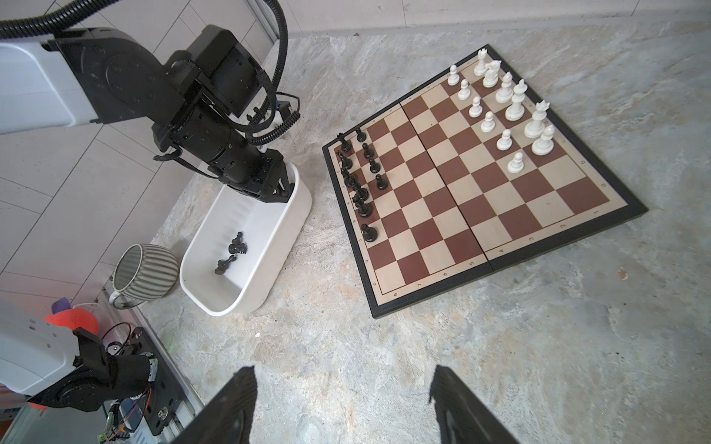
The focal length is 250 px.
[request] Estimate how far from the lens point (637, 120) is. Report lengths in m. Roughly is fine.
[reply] 0.28 metres
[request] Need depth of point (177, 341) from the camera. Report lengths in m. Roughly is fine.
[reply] 0.46 metres
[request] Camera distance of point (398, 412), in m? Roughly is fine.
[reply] 0.28 metres
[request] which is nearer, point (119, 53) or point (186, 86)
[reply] Point (119, 53)
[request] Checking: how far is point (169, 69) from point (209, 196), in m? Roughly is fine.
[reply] 0.35 metres
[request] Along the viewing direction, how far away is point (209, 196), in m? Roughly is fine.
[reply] 0.57 metres
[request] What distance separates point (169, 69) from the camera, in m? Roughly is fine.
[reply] 0.25 metres
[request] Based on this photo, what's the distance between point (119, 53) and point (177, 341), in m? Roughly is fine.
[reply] 0.42 metres
